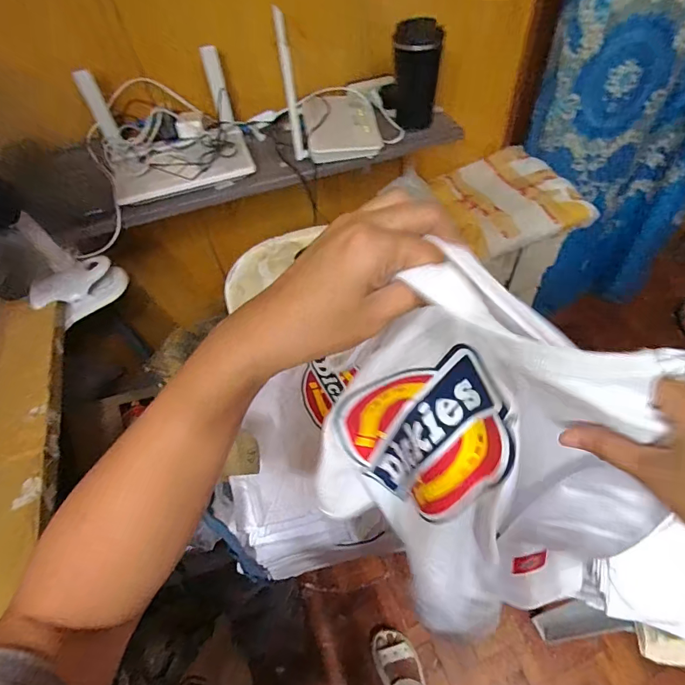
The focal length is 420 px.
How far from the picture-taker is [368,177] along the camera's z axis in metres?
1.000

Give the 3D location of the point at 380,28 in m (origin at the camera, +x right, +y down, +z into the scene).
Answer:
(0.073, -0.603, 0.808)

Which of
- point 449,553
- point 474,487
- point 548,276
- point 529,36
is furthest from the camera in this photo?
point 548,276

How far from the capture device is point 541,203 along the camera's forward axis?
983 millimetres

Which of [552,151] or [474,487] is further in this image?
[552,151]

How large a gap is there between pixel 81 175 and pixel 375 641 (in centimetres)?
121.6

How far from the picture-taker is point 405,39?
692mm

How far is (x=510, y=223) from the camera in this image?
92.9cm

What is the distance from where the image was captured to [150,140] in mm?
750

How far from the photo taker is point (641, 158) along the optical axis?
1365 millimetres

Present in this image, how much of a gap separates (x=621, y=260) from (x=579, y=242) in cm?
20.5

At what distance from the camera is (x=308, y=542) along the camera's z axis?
0.761m

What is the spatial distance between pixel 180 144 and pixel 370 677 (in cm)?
131.5

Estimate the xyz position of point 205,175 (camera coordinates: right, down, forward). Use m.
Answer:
(-0.227, -0.276, 0.696)

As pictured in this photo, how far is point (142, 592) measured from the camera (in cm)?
23.8

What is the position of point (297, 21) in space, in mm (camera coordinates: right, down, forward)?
(-79, -565, 741)

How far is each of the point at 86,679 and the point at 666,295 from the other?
2.175m

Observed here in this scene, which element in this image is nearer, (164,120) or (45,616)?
(45,616)

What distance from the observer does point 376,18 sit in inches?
31.34

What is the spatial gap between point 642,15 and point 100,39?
1.086m

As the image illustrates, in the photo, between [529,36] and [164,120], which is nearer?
[164,120]

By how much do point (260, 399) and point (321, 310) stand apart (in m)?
0.627

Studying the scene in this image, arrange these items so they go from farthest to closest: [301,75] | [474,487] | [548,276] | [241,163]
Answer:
[548,276], [301,75], [241,163], [474,487]
